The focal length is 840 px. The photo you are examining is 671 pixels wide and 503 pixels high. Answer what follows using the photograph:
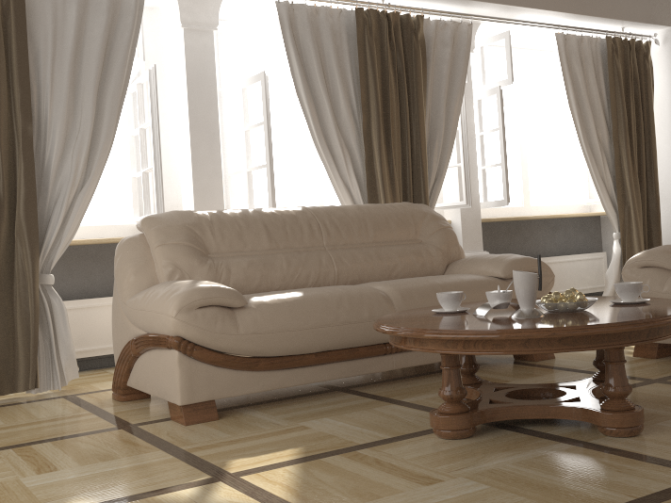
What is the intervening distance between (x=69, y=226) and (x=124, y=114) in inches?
51.7

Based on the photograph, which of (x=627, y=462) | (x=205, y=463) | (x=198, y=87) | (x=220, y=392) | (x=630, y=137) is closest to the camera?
(x=627, y=462)

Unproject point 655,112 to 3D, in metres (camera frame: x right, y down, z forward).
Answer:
(2.73, -1.19, 7.01)

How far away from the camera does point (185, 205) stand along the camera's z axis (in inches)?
211

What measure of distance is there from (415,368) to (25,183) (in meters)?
2.22

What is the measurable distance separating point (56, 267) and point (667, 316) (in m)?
3.74

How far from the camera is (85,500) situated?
8.00 ft

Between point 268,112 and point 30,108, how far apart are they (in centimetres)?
148

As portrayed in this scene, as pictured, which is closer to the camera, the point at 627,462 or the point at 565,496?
the point at 565,496

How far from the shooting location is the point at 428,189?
18.2 ft

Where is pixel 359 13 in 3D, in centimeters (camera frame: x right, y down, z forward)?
(16, -154, 537)

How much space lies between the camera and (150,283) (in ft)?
12.9

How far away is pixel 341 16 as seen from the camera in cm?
539

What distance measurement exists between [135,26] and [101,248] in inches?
55.9

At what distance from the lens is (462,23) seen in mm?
5895

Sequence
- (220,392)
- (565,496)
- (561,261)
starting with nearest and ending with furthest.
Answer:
(565,496) → (220,392) → (561,261)

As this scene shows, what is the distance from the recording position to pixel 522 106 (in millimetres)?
7293

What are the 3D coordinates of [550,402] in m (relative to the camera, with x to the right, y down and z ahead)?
(0.75, 0.53, 2.91)

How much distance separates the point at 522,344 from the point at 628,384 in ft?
1.44

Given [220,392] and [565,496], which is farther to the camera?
[220,392]

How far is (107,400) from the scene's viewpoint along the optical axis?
4074 millimetres

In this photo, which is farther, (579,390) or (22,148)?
(22,148)

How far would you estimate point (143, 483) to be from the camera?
8.44 feet
